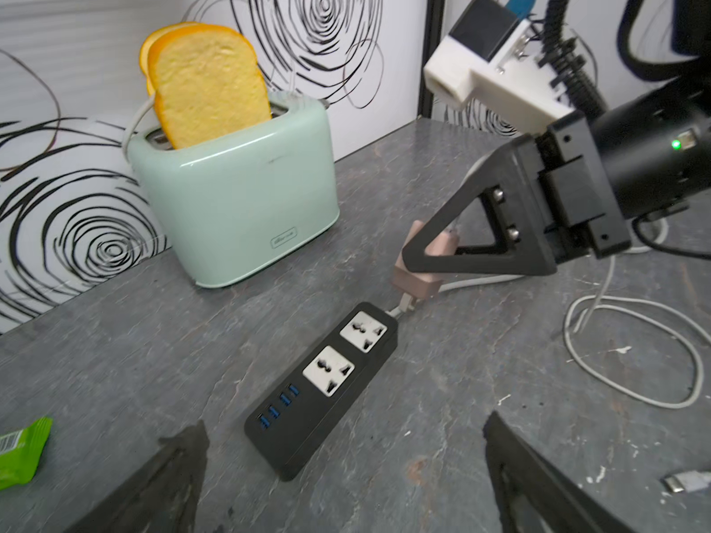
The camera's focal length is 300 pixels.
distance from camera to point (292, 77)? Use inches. 20.6 inches
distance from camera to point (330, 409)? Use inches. 9.3 inches
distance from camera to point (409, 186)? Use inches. 21.2 inches
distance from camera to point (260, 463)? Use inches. 9.3 inches
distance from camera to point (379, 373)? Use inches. 11.4 inches
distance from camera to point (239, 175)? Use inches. 11.9 inches
